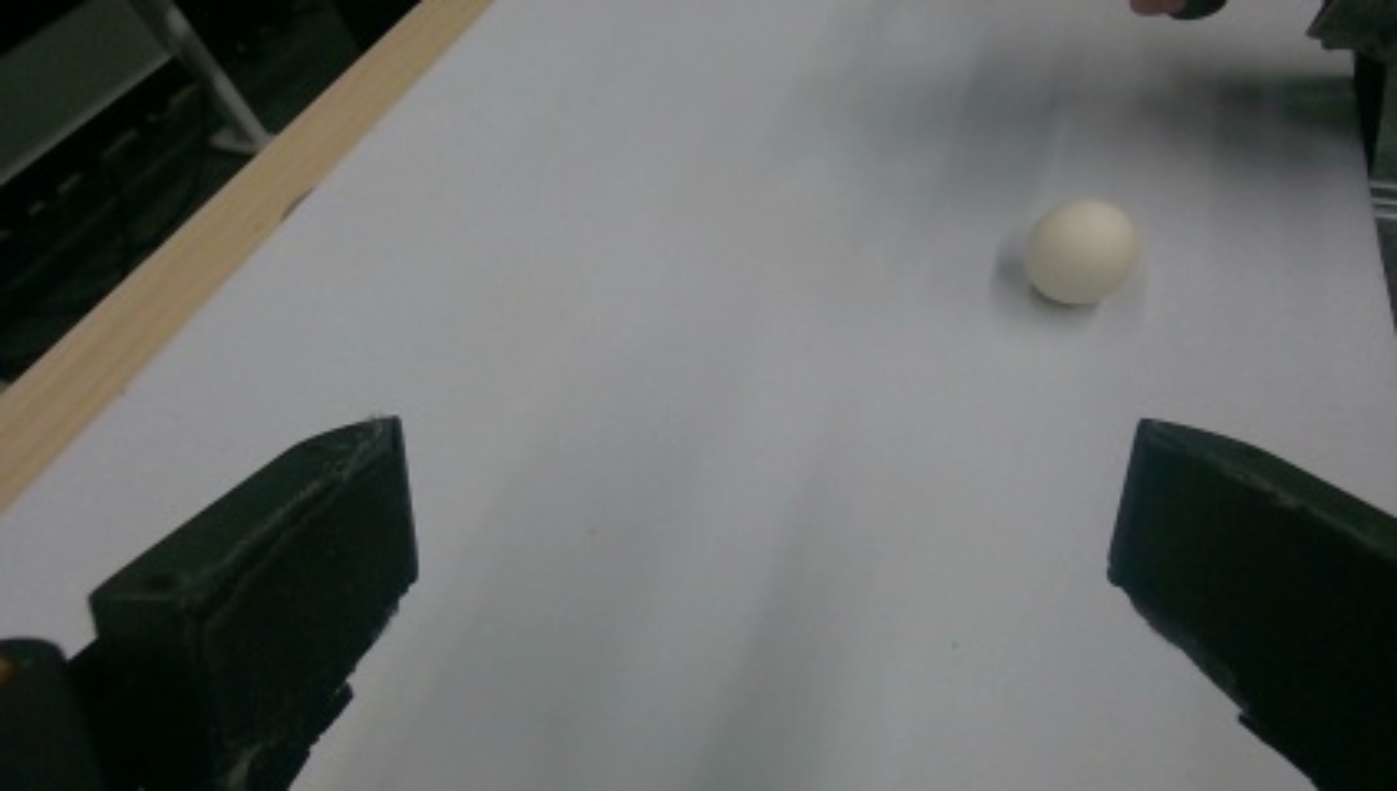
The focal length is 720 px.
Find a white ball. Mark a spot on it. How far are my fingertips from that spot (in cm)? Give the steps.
Where the fingertips would meet: pixel (759, 443), depth ≈ 11.4 cm
White ball: pixel (1085, 238), depth ≈ 26.5 cm
Forward = object depth − fingertip depth = 26.5 − 11.4 = 15.1 cm
Right of the fingertips ≈ 13.4 cm
Down from the fingertips ≈ -6.6 cm
Straight-line distance = √(forward² + right² + down²) = √(15.1² + 13.4² + (-6.6)²) = 21.2 cm
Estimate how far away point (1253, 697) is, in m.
0.07
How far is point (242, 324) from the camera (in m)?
0.35
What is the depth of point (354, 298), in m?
0.35
